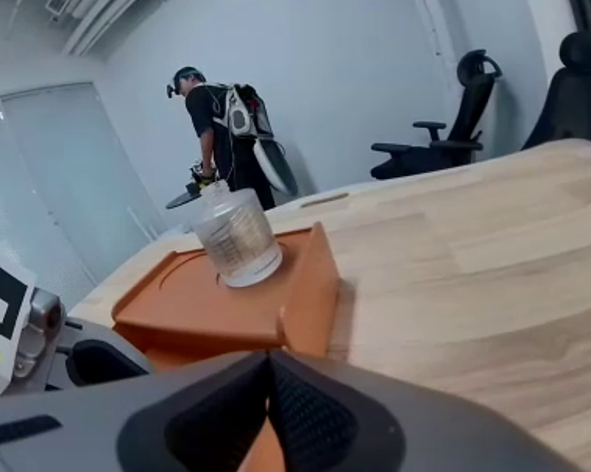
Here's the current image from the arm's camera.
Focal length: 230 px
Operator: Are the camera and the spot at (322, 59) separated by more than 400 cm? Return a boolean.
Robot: false
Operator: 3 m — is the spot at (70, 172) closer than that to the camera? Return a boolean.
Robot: true
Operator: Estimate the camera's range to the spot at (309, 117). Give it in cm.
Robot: 182.7 cm
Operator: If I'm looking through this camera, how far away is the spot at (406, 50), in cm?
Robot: 143.2 cm
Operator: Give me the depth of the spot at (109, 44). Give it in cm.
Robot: 166.7 cm
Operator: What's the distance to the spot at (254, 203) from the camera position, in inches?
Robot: 8.1 in
